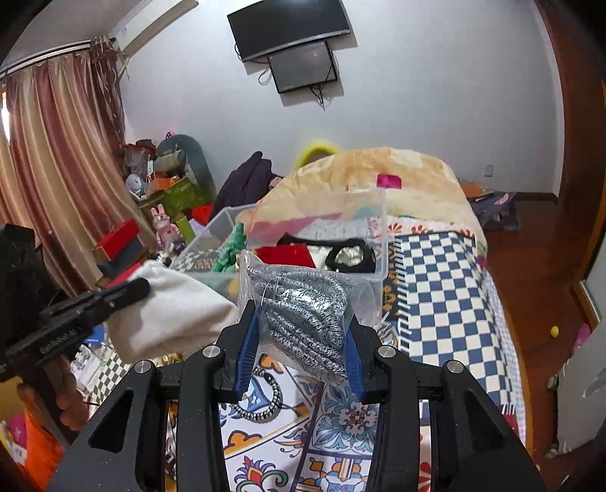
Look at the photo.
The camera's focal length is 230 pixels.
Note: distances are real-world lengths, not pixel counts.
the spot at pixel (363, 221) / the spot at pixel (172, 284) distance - 248 millimeters.
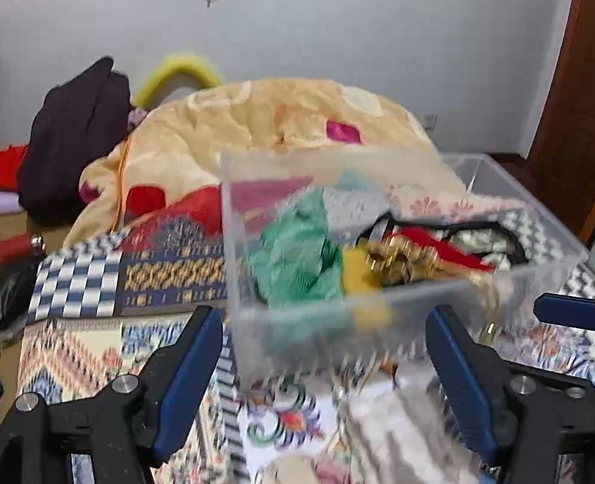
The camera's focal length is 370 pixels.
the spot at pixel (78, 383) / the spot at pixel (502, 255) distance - 330 millimeters.
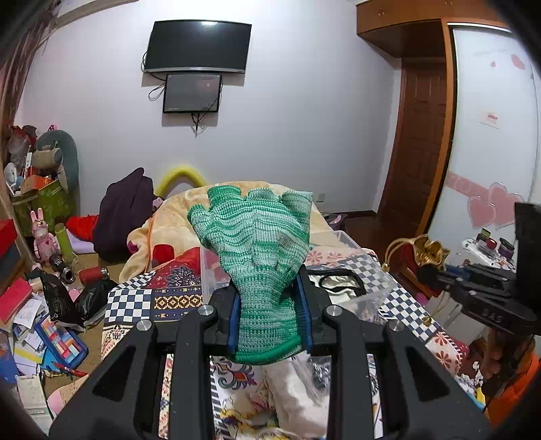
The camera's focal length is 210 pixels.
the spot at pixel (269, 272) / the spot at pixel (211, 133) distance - 1511 millimeters.
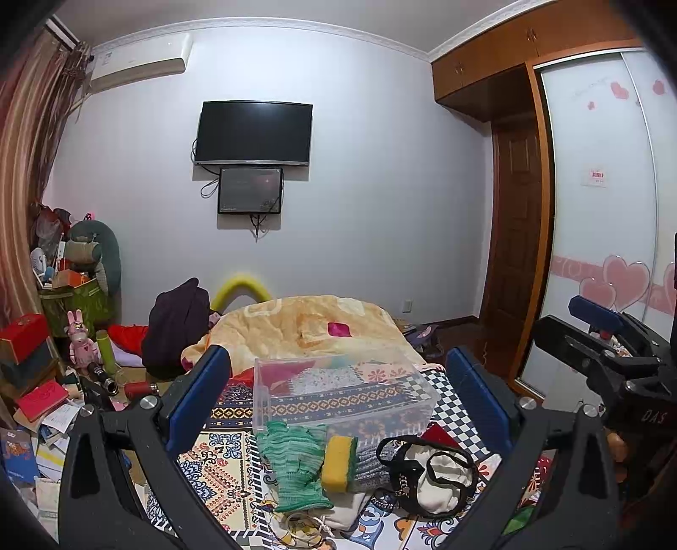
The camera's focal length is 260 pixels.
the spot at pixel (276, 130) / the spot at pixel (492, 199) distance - 1963 millimeters.
